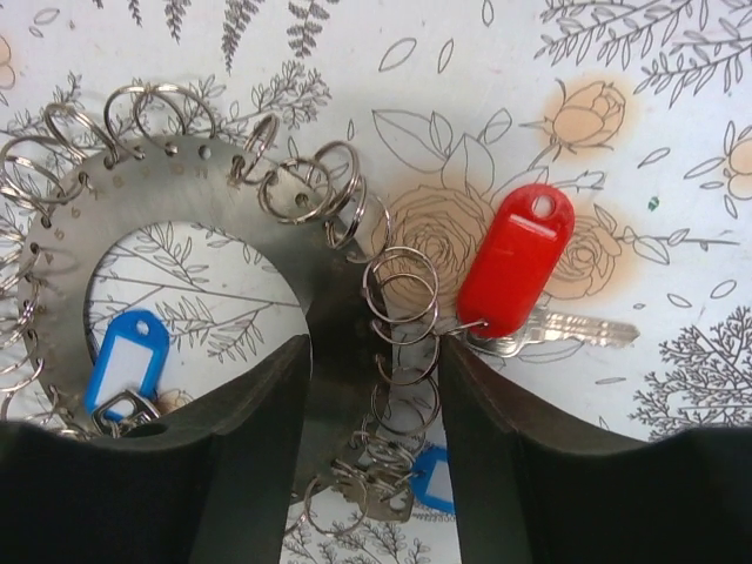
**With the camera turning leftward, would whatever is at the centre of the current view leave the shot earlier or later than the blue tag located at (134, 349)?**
earlier

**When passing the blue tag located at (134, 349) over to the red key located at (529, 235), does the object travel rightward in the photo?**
yes

